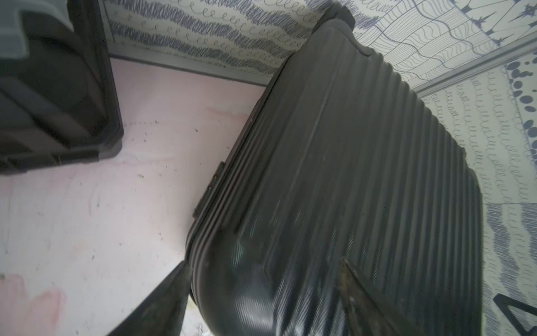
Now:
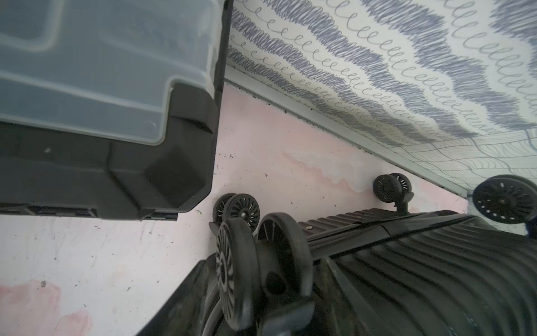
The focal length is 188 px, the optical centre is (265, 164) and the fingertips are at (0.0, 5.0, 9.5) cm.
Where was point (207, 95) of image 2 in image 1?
[57, 21]
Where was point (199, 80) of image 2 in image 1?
[45, 9]
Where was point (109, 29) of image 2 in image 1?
out of view
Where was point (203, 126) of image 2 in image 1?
[65, 46]
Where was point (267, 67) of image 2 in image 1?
[163, 35]
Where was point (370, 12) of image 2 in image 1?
out of view
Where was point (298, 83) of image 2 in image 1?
[197, 42]
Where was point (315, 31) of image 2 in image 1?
out of view
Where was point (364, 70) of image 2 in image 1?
[238, 11]
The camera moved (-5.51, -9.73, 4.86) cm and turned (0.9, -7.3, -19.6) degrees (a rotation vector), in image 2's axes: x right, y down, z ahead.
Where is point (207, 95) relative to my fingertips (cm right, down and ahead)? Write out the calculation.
In image 1: (57, 21)
Lens distortion: small
With the camera's turn undone = (57, 21) rotated by (-0.9, 7.3, 19.6) degrees = (156, -11)
Shift in y = -11 - 95 = -106 px
Pixels from centre = -11 - 164 = -175 px
Depth = (focal length * move down - pixels from centre * move ahead) / shift = (188 * (-9.73) - (-175) * 4.86) / (-106) = (-1829.24 - (-850.5)) / (-106) = -978.74 / (-106) = 9.2 cm
Right of the camera ≈ -2.9 cm
Down from the camera ≈ -3.2 cm
Offset = (right, down, depth) - fingertips = (-2.9, -3.2, 9.2) - (0.0, 5.0, 9.5) = (-2.9, -8.2, -0.3) cm
Between the fingers? no
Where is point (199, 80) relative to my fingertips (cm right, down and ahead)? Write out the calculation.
In image 1: (45, 9)
Lens distortion: small
With the camera's turn undone = (45, 9) rotated by (-0.9, 7.3, 19.6) degrees = (150, -23)
Shift in y = -23 - 80 = -103 px
Pixels from centre = -23 - 164 = -187 px
Depth = (focal length * move down - pixels from centre * move ahead) / shift = (188 * (-9.73) - (-187) * 4.86) / (-103) = (-1829.24 - (-908.82)) / (-103) = -920.42 / (-103) = 8.9 cm
Right of the camera ≈ -3.1 cm
Down from the camera ≈ -3.7 cm
Offset = (right, down, depth) - fingertips = (-3.1, -3.7, 8.9) - (0.0, 5.0, 9.5) = (-3.1, -8.7, -0.6) cm
Between the fingers? no
